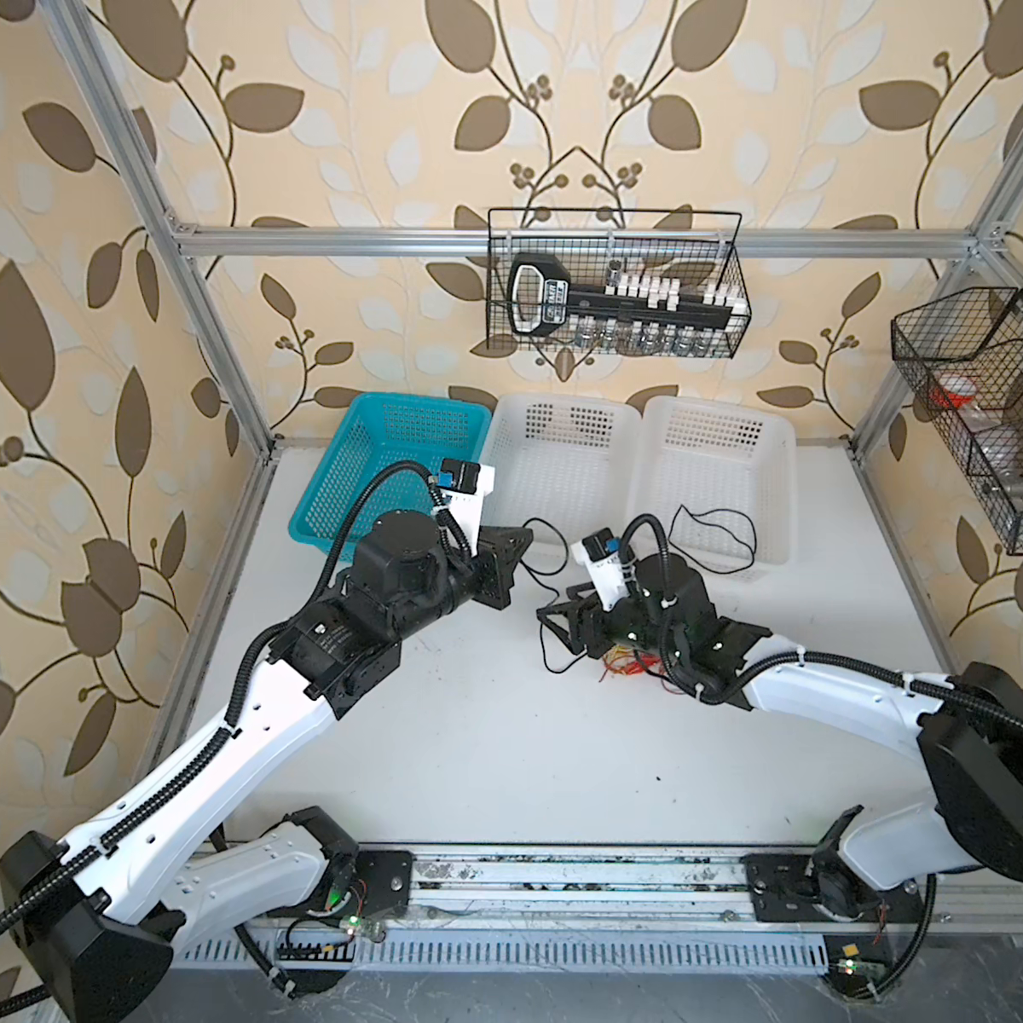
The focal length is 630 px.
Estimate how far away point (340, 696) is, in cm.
49.0
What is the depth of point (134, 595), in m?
0.885
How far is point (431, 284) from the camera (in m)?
0.999
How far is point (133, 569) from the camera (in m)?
0.886
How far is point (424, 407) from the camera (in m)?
1.171
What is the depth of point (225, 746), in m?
0.445
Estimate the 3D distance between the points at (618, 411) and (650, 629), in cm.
57.2
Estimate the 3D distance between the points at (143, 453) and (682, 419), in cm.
88.4
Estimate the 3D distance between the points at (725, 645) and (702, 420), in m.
0.603
